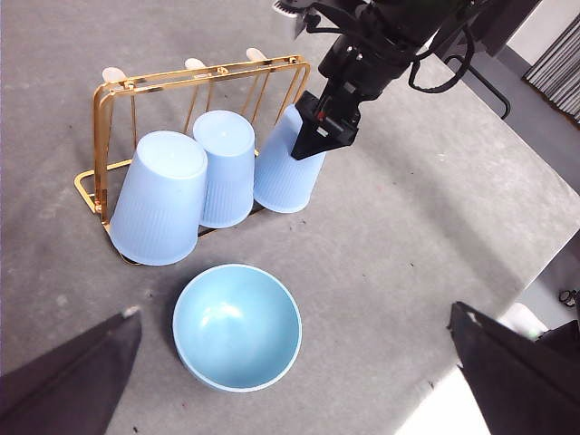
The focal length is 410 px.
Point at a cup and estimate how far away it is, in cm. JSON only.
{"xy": [161, 198], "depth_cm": 33.9}
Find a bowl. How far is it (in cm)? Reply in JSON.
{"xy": [236, 316], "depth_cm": 42.8}
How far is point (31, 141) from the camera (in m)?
0.47
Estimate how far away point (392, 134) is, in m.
0.75
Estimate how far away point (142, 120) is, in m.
0.55
